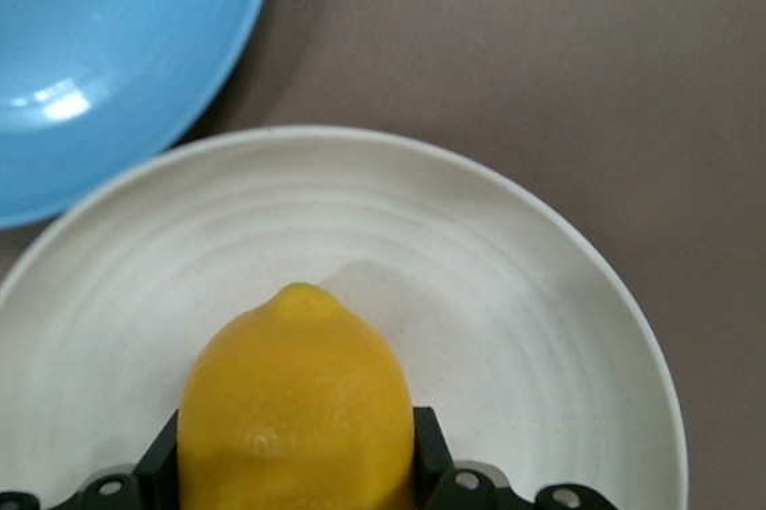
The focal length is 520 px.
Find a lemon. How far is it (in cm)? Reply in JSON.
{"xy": [295, 431], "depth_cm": 11.6}
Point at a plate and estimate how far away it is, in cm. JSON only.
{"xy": [516, 331], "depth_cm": 15.8}
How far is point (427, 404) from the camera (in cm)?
17.0
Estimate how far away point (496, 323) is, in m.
0.16
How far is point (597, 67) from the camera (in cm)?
17.0
